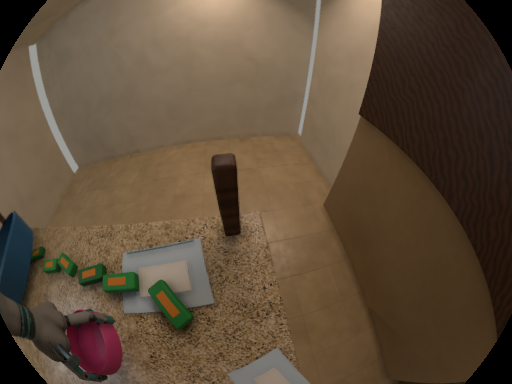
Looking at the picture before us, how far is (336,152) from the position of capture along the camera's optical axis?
1511mm

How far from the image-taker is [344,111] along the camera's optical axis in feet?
4.138

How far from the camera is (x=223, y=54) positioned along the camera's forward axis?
144.9 centimetres

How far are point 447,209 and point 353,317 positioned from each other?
94.5 centimetres

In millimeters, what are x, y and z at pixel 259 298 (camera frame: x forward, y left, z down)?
(373, -9, 268)

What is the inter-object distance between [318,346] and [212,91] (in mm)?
2608

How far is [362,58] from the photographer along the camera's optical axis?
0.841 metres

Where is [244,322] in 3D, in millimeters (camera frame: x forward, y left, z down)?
(328, 28, 315)

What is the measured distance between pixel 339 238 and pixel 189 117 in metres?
2.170

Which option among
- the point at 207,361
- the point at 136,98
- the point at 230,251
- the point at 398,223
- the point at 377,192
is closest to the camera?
the point at 207,361

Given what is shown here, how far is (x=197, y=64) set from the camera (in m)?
1.472

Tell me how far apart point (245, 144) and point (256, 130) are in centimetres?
28.4

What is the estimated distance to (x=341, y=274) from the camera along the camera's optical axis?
3.561 ft

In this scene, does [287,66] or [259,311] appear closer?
[259,311]

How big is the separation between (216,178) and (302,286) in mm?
1072

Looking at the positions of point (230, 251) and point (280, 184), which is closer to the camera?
point (230, 251)

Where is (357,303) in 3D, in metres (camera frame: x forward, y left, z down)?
(0.913, -0.748, 0.821)

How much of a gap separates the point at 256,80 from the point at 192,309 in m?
2.177

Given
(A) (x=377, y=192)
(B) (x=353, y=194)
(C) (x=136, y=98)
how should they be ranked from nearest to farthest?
(A) (x=377, y=192), (B) (x=353, y=194), (C) (x=136, y=98)

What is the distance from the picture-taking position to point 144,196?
1.534 meters

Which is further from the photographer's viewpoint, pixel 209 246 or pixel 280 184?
pixel 280 184

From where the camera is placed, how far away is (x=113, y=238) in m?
0.443

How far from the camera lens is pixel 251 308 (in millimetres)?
354
